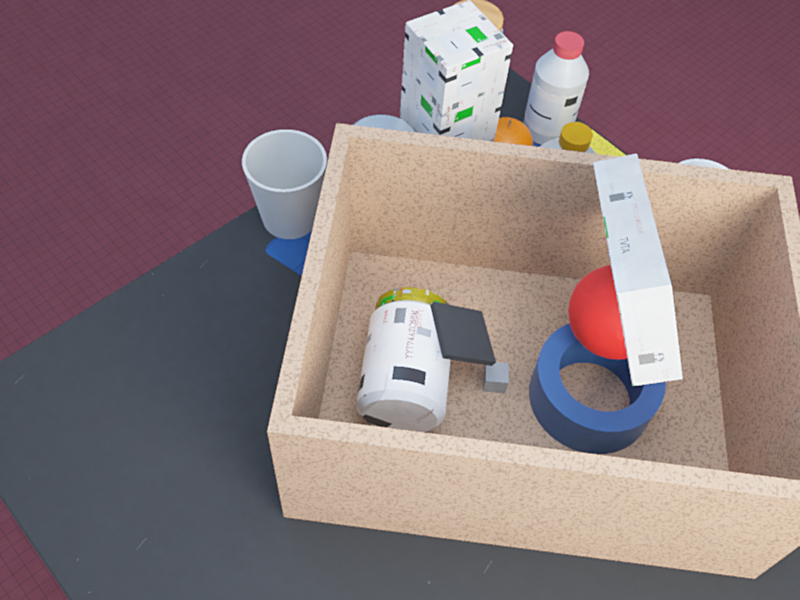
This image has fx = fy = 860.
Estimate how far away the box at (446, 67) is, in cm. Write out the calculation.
Real span ≈ 9.7 cm
Edges: (403, 62), (506, 74)
Apparent span = sqrt((506 - 403)^2 + (74 - 62)^2) = 104 px
Distance = focal length * real span / apparent span = 860 * 9.7 / 104 = 80.2 cm
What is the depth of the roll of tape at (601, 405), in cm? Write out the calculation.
Real span ≈ 10.8 cm
Edges: (535, 365), (643, 430)
Apparent span = sqrt((643 - 535)^2 + (430 - 365)^2) = 126 px
Distance = focal length * real span / apparent span = 860 * 10.8 / 126 = 73.7 cm
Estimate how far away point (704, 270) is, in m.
0.84
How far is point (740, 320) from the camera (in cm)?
78.5
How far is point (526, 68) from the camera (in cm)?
200.0
